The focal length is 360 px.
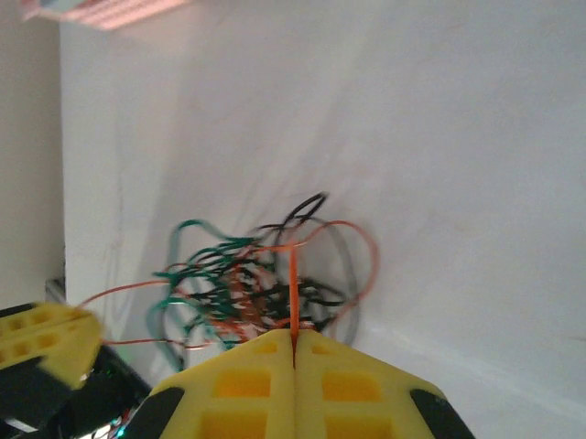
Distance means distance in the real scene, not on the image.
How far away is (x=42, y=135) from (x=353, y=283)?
24.50 inches

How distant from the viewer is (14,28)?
0.547 meters

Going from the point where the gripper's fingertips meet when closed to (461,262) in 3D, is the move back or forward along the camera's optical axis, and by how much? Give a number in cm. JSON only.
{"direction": "forward", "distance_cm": 8.1}

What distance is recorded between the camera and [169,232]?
1.160 ft

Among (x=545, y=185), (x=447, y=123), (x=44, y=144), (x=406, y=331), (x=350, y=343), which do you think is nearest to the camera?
(x=545, y=185)

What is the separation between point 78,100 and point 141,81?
0.181 meters

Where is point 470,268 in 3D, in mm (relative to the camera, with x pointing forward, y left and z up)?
(173, -87, -24)

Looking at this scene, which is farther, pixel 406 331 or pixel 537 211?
pixel 406 331

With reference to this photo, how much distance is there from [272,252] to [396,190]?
0.100 metres

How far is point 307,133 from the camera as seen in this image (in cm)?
23.2

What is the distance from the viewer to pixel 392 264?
200 millimetres

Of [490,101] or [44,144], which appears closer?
[490,101]

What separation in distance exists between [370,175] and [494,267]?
7.9cm

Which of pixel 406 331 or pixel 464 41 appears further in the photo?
pixel 406 331

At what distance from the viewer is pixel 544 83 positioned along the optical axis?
148mm

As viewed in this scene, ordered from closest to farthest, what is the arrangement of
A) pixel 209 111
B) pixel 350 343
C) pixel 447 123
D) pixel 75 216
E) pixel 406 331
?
pixel 447 123 < pixel 406 331 < pixel 350 343 < pixel 209 111 < pixel 75 216

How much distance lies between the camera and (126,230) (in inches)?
16.42

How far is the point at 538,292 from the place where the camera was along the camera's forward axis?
15.5 centimetres

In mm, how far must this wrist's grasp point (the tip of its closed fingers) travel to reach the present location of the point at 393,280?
120

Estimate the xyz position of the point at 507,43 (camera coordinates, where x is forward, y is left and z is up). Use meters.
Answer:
(0.155, -0.094, 0.077)

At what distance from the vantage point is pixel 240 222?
0.282 metres

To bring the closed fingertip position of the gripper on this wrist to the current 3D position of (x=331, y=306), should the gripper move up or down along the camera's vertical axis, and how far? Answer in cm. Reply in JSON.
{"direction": "down", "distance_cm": 2.2}

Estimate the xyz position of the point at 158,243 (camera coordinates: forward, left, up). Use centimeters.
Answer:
(36.9, 13.6, -2.5)

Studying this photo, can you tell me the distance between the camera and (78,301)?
552 mm

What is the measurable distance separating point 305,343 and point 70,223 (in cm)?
57.5

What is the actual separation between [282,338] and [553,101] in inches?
5.82

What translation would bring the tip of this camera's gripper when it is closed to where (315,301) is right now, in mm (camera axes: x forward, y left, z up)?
(140, -14, -20)
